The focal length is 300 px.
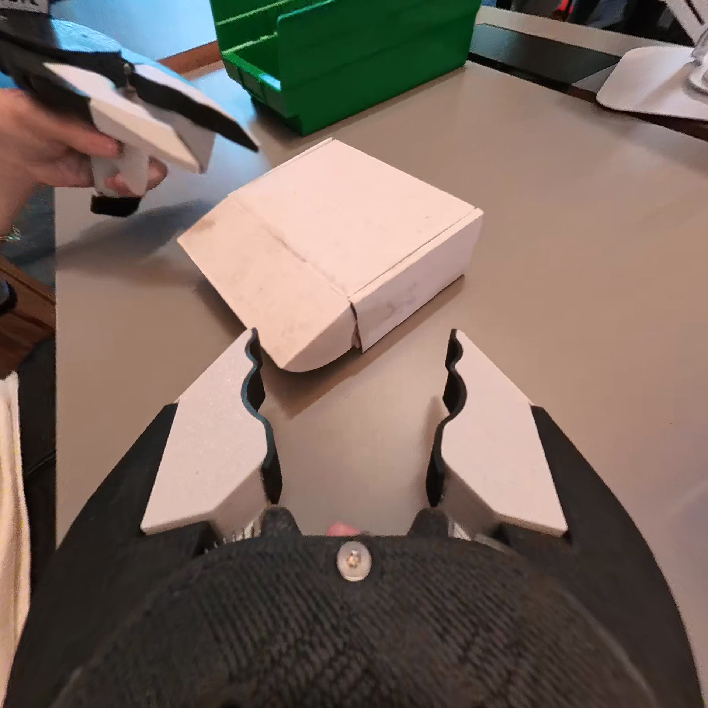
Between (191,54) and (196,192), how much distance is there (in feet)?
1.45

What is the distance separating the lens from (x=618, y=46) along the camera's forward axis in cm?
38.8

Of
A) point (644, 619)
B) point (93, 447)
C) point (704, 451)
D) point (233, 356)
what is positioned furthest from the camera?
point (93, 447)

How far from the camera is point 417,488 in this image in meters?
0.16

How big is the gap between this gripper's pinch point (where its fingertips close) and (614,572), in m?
0.12

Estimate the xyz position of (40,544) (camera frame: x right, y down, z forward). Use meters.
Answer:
(-0.230, 0.140, 0.217)

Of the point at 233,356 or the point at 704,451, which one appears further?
the point at 704,451

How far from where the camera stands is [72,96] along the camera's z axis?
17.5cm

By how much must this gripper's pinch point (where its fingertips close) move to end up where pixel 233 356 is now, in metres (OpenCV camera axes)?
(-0.043, 0.015, -0.045)

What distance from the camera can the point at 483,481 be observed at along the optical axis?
0.07 m

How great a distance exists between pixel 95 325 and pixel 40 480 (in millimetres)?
133

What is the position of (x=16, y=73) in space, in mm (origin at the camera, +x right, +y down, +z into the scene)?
(-198, -164, 174)

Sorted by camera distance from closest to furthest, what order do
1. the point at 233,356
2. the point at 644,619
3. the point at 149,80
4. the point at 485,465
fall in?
the point at 644,619
the point at 485,465
the point at 233,356
the point at 149,80

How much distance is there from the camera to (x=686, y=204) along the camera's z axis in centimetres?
23.5

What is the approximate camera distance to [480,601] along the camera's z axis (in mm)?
45

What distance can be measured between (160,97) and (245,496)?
11.92 inches

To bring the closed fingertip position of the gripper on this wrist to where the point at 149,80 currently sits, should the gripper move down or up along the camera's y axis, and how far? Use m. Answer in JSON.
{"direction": "up", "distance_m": 0.186}

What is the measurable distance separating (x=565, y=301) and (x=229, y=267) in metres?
0.23

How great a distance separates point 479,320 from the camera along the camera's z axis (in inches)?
8.10

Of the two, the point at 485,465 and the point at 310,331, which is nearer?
the point at 485,465

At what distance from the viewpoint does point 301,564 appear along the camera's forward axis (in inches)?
1.93

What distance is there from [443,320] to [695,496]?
0.15 m

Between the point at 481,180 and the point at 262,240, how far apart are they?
0.22 metres

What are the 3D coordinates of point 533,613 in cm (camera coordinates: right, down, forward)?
(2.7, 3.8, 4.4)

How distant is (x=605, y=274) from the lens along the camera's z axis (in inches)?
8.31

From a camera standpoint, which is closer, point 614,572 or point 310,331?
point 614,572

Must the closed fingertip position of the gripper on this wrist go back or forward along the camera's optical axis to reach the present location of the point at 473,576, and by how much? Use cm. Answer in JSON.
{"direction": "back", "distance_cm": 10.5}
